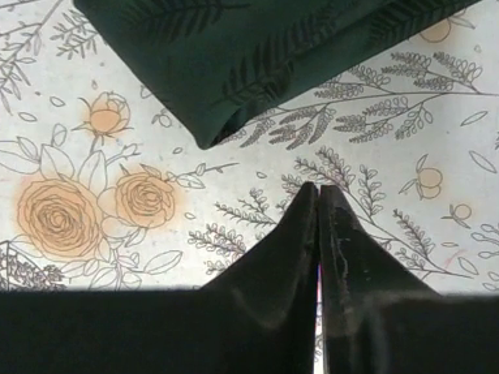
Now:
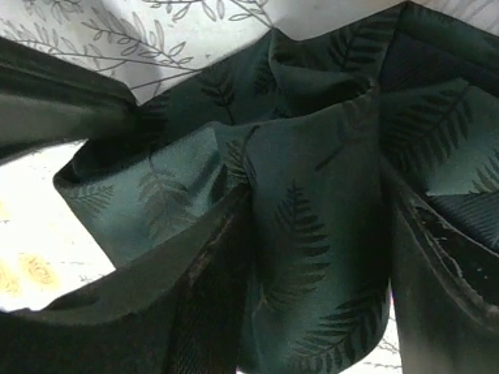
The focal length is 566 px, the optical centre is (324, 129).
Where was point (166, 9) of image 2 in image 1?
out of view
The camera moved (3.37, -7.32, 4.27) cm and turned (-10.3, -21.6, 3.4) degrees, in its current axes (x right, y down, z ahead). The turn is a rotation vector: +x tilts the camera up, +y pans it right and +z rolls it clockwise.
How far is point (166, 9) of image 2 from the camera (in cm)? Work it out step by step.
Match in image 1: out of view, so can't triangulate
Depth by eye ≈ 16.8 cm
